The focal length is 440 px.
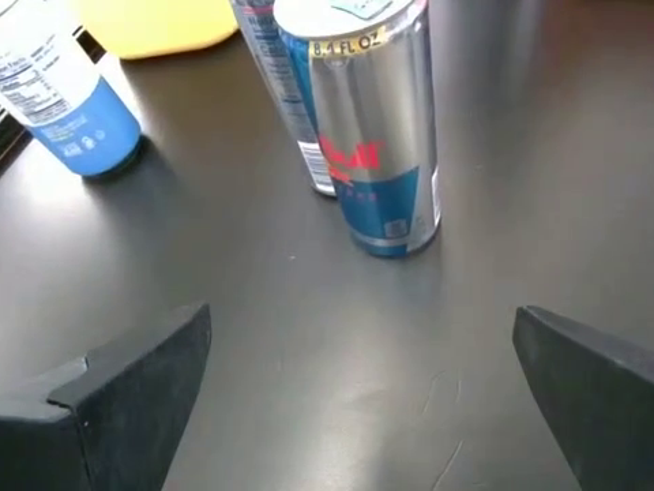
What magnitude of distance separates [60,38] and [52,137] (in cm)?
6.6

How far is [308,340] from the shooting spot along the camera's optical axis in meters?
0.231

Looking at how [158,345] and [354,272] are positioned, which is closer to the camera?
[158,345]

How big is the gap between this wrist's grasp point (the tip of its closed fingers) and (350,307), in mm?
127

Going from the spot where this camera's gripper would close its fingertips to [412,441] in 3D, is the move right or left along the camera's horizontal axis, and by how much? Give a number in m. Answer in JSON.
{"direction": "right", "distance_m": 0.028}

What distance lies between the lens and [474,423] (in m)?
0.191

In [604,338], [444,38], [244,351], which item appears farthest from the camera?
[444,38]

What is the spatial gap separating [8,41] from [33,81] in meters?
0.024

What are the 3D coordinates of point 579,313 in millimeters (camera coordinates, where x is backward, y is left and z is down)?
(-206, -118, 32)

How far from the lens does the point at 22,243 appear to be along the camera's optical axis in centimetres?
32.8

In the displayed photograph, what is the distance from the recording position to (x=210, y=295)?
0.859 ft

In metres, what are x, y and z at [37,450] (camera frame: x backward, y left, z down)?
(-0.051, 0.034, 0.024)

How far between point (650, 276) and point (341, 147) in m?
0.159

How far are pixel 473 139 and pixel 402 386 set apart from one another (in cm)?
16.1

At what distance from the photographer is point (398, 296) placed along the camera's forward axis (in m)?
0.232

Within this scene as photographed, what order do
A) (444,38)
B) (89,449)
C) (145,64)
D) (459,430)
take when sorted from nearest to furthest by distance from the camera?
1. (89,449)
2. (459,430)
3. (444,38)
4. (145,64)

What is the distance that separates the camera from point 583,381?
0.082 meters

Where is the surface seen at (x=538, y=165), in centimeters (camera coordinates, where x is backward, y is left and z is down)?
(-25.5, -12.3, -4.6)

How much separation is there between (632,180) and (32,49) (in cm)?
35.4

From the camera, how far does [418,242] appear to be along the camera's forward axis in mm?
236

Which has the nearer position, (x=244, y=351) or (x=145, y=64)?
(x=244, y=351)

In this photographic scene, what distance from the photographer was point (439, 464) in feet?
0.609

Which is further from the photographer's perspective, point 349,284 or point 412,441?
point 349,284

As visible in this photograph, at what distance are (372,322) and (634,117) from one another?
0.196 meters

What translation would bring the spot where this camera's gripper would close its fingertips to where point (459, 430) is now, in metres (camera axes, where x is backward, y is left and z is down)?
(-0.082, -0.048, 0.060)

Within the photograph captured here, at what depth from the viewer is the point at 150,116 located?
1.241ft

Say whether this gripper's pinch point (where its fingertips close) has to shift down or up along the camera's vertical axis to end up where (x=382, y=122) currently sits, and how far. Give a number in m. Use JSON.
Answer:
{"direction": "up", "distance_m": 0.066}
